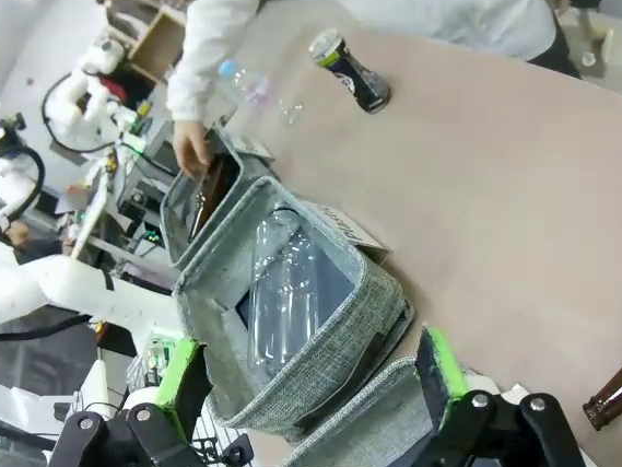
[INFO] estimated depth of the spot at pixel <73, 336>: 3327 millimeters.
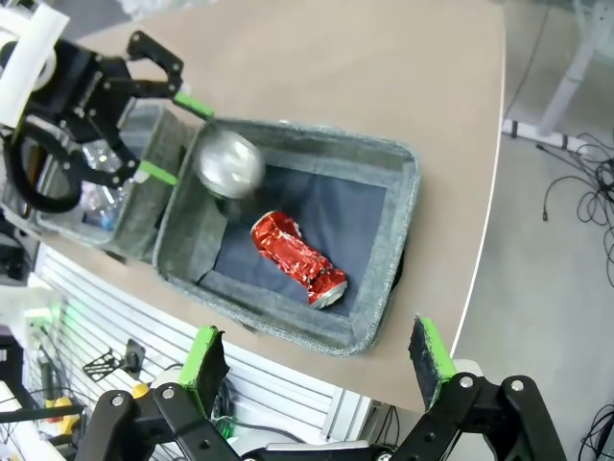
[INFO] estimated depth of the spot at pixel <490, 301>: 1082 millimeters.
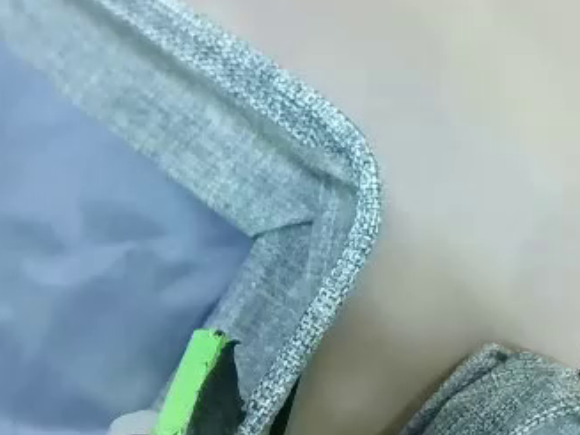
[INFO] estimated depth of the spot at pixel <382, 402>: 258 millimeters.
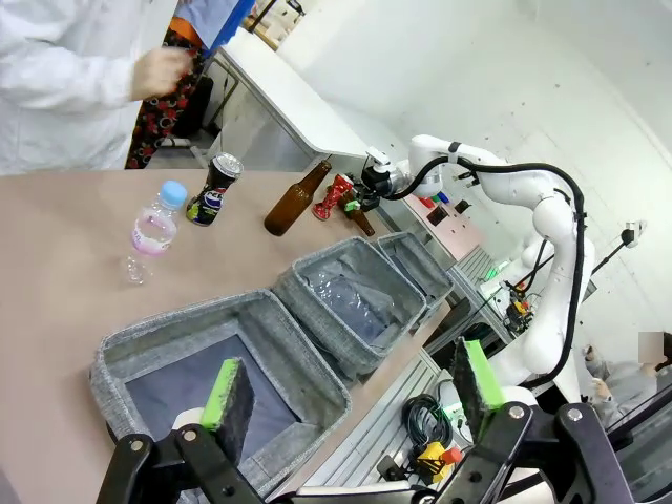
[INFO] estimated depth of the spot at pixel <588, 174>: 2852 millimeters.
